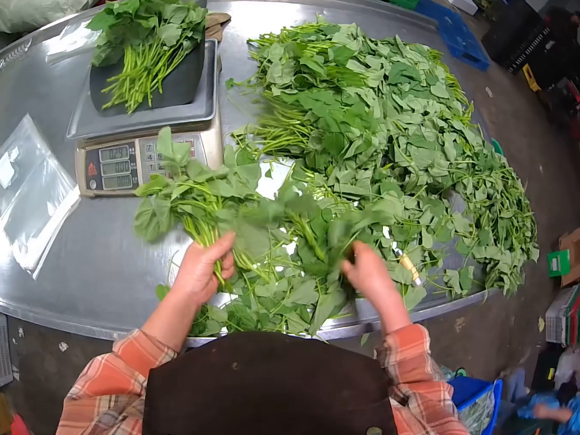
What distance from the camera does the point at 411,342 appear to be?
0.334m

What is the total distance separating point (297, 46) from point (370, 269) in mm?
434

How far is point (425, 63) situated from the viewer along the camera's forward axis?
551mm

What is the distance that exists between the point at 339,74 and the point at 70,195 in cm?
64.6

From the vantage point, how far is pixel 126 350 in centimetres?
26.2

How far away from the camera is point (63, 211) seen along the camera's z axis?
44.4 cm

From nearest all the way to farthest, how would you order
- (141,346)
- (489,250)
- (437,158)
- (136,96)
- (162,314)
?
(141,346) < (162,314) < (136,96) < (437,158) < (489,250)

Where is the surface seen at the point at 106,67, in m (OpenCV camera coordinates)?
(-0.401, -0.332, 0.416)

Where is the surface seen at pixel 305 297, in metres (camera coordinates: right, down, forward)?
(0.030, 0.146, 0.473)

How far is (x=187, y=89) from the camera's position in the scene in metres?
0.450

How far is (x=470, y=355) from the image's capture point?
4.075ft

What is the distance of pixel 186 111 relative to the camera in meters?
0.450

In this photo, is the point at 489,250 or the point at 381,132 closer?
the point at 381,132

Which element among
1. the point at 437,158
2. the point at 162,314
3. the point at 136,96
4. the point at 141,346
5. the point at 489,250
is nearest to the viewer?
the point at 141,346

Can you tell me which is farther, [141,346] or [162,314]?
[162,314]

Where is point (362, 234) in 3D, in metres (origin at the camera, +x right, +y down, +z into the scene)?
(0.149, 0.036, 0.534)

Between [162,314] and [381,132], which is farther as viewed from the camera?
[381,132]

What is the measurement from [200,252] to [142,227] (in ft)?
0.525

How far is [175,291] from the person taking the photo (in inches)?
12.57

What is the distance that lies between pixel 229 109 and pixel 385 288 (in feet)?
1.654

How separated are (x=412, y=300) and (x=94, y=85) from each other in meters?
0.840

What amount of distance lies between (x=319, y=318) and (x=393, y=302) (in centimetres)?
14.5

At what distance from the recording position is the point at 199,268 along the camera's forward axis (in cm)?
33.5
